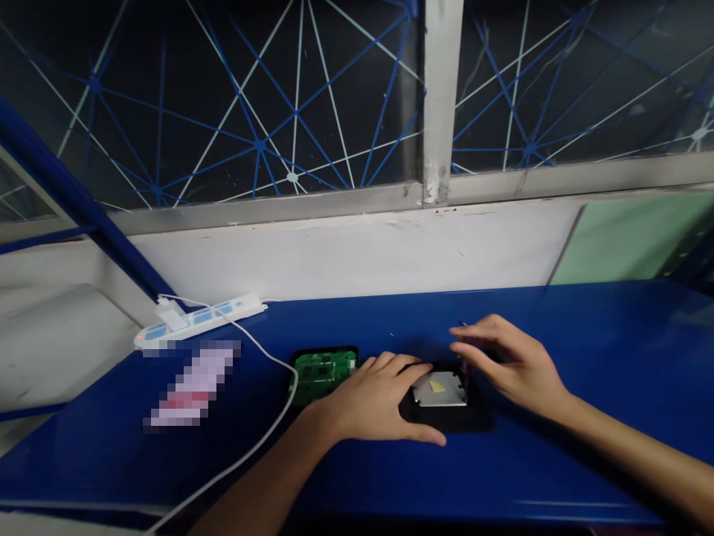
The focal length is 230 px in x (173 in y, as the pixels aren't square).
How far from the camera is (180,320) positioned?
0.48 metres

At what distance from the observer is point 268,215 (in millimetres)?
533

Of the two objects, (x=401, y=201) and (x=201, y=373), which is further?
(x=401, y=201)

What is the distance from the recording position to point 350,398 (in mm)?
266

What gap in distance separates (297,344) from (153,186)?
0.54 meters

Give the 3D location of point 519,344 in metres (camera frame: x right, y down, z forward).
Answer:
(0.152, 0.094, 0.218)

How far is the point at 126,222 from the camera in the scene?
0.57 meters

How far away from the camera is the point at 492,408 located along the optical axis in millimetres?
285

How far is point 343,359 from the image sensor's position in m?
0.38

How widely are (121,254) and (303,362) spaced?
486 mm

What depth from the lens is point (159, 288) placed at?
1.829 feet

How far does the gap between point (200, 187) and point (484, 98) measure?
23.59 inches

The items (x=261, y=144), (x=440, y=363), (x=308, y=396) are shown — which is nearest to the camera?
(x=308, y=396)

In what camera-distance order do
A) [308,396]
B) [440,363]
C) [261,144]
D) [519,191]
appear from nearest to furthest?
[308,396] → [440,363] → [261,144] → [519,191]

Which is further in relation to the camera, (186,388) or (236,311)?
(236,311)

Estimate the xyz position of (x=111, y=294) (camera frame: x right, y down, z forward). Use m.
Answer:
(-0.685, 0.097, 0.656)

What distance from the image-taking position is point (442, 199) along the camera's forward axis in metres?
0.48

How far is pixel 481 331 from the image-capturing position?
234 mm

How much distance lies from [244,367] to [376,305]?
0.30m

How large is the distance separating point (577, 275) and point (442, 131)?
1.653 feet

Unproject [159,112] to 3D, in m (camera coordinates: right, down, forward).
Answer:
(-0.352, -0.366, 0.410)

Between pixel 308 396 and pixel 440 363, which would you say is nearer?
pixel 308 396

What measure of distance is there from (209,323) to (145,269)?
0.22 meters
